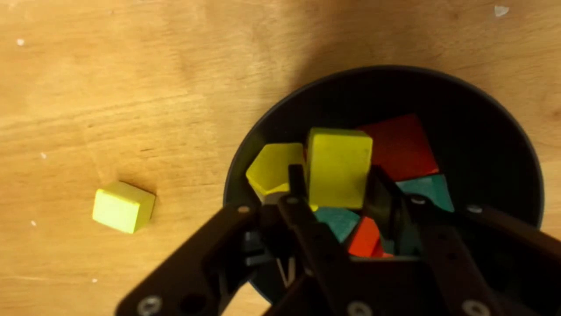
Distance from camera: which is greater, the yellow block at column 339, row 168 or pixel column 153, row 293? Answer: It would be the yellow block at column 339, row 168.
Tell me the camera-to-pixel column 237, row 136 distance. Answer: Depth: 9.5 in.
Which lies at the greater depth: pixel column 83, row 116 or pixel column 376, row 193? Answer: Pixel column 83, row 116 lies farther out.
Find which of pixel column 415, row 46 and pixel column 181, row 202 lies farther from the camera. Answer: Pixel column 181, row 202 is farther.
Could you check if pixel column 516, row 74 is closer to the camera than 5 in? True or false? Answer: False.
